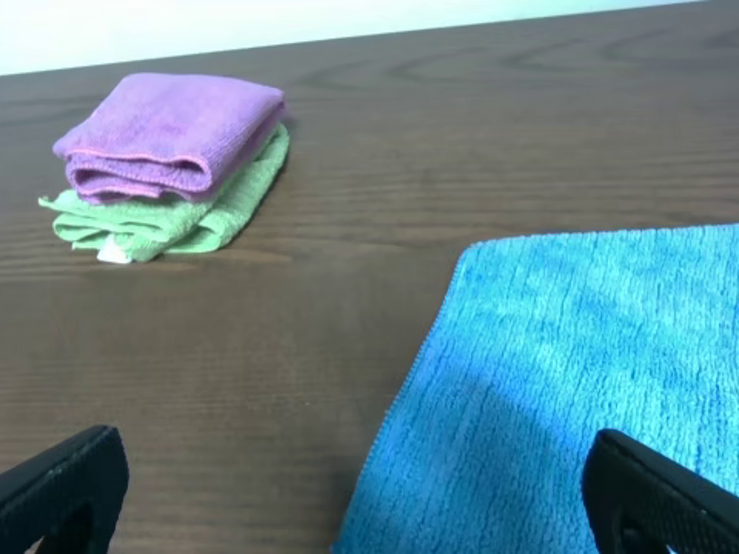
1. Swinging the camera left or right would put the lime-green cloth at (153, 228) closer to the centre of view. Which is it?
left
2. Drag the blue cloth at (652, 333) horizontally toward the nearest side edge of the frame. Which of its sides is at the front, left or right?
right
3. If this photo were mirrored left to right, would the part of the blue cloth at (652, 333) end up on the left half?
yes
